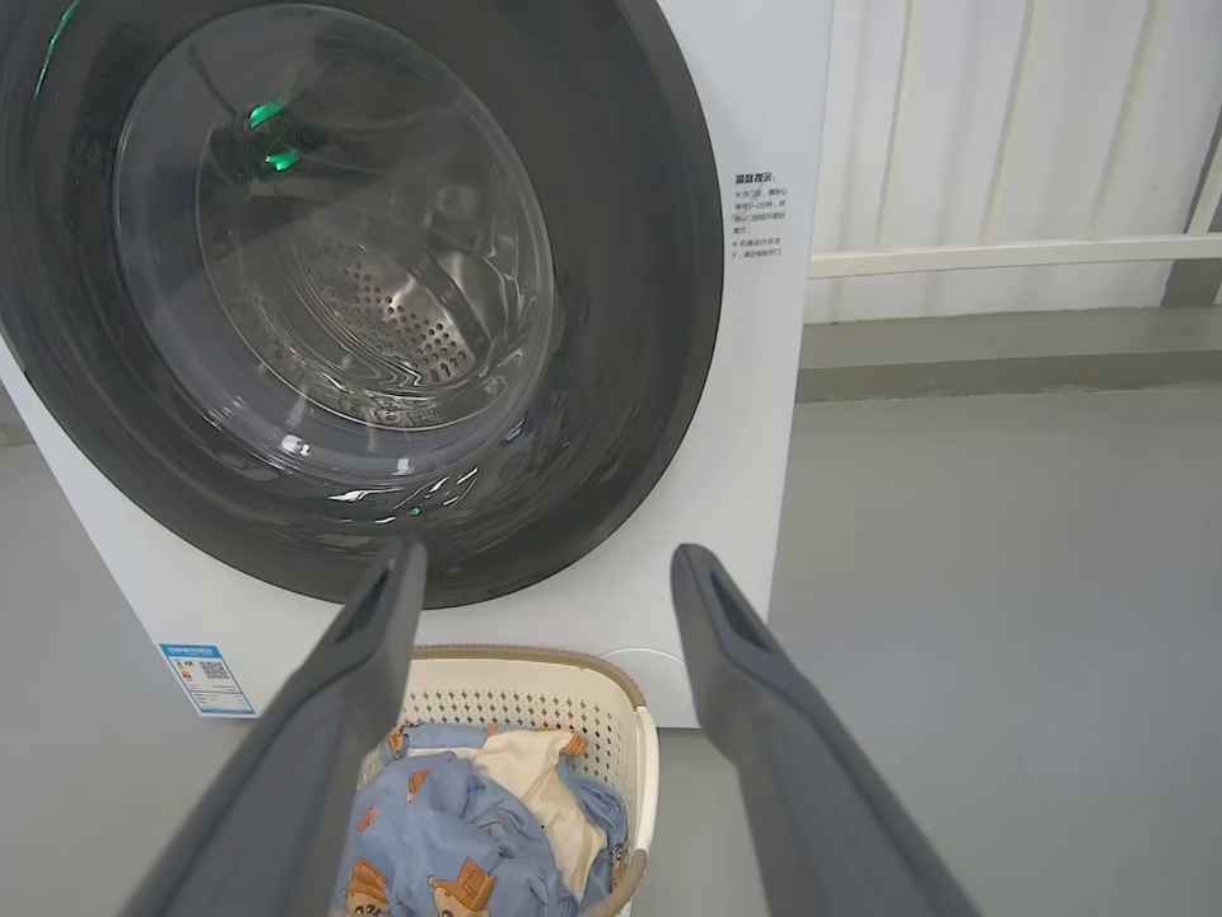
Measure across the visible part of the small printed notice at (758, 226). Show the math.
Actual size ≈ 4.7 cm
Endpoints: (758, 172), (758, 259)
Size in pixels = 259 - 172 = 87 px
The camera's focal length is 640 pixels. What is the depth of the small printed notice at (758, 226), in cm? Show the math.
Distance = focal length * actual size / size in pixels = 640 * 4.7 / 87 = 34.6 cm
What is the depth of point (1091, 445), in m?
0.940
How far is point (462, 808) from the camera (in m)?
0.483
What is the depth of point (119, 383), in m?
0.447
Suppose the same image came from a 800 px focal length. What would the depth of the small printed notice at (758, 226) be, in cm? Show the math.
Distance = focal length * actual size / size in pixels = 800 * 4.7 / 87 = 43.2 cm
